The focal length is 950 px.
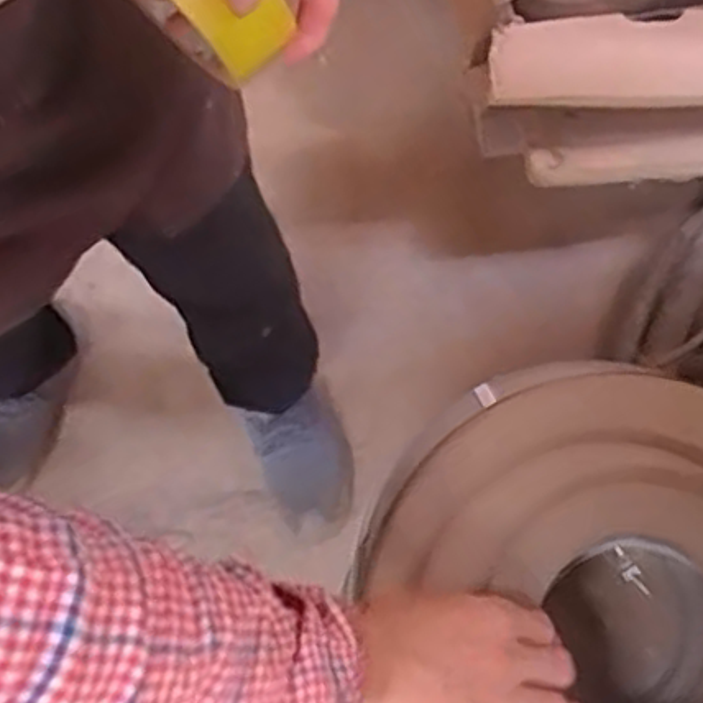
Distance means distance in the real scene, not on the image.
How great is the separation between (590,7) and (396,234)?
0.392 m

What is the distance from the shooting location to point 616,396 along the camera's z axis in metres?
0.682

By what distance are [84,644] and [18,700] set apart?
0.081 ft

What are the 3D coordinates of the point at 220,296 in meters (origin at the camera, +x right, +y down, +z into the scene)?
(-0.113, -0.051, 0.899)

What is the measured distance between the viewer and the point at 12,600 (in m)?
0.315

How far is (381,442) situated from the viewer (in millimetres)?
1213

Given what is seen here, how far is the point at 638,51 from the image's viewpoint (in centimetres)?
102.4

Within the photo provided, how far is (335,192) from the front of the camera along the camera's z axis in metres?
1.336

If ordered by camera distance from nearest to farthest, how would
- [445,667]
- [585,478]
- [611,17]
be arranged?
[445,667]
[585,478]
[611,17]

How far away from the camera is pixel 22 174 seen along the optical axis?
22.04 inches

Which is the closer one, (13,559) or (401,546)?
(13,559)

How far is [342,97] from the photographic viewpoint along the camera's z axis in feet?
4.395

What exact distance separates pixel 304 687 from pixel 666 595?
422mm

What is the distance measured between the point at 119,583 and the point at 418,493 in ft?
1.120

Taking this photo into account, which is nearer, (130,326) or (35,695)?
(35,695)

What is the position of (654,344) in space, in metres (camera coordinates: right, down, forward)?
(0.369, -0.009, 1.103)

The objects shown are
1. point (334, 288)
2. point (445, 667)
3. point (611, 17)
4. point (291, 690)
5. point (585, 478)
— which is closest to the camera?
point (291, 690)

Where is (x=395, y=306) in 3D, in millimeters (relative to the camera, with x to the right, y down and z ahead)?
(63, -60, 1257)

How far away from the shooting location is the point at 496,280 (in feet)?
4.109

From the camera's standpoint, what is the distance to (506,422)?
2.294ft

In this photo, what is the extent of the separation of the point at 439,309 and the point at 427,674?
77.9 centimetres

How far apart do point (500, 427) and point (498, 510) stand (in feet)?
0.276

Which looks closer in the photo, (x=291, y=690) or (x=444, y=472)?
(x=291, y=690)
